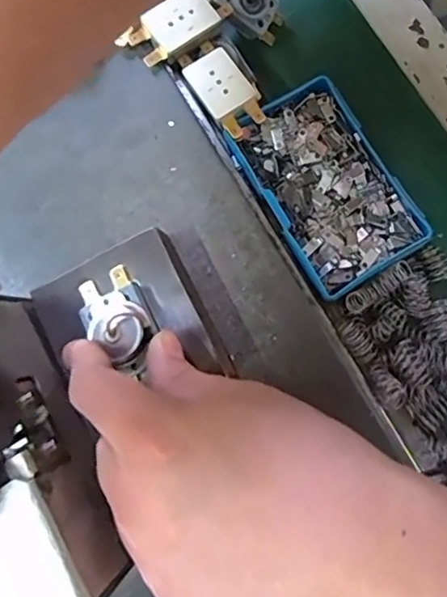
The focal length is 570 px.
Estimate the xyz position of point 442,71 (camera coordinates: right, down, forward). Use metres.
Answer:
(0.137, -0.142, 0.323)

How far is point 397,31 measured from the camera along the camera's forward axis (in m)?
0.329

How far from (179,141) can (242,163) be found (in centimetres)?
3.7

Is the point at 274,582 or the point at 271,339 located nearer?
the point at 274,582

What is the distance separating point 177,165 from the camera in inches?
12.41

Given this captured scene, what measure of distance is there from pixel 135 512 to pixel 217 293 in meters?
0.120

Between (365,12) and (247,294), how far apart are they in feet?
0.651

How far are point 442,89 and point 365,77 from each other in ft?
0.161

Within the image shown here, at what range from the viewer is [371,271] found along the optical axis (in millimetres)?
301

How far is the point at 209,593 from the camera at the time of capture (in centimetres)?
20.2

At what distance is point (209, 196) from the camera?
0.311 metres

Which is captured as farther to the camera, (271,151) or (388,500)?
(271,151)

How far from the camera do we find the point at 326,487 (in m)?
0.185

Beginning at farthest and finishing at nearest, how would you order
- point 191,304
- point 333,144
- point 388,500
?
point 333,144, point 191,304, point 388,500

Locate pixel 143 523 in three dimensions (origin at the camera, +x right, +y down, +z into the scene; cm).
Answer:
(-2.4, 7.0, 21.2)

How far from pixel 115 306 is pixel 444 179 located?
0.648ft

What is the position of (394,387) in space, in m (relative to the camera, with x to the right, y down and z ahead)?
(0.087, 0.044, 0.294)

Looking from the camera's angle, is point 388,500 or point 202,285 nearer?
point 388,500

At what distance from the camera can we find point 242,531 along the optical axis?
190 millimetres

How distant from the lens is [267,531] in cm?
18.6

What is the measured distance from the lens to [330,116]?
0.315 m

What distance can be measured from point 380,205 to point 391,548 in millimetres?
188

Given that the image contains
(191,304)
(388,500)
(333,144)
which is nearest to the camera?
(388,500)
